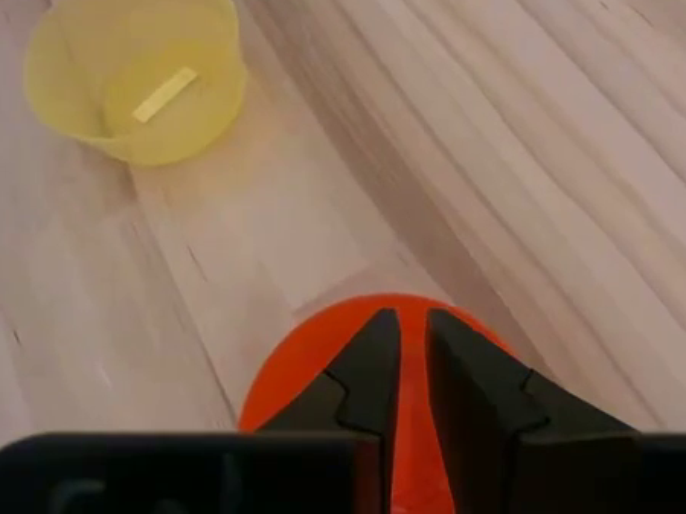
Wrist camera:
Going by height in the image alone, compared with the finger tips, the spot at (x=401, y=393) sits lower.
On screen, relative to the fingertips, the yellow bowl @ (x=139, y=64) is higher.
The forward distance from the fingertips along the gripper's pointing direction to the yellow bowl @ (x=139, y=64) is 9.4 inches.
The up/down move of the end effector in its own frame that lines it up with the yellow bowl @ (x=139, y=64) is 2.0 inches up.
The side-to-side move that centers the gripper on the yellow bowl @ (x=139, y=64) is 6.3 inches to the left.
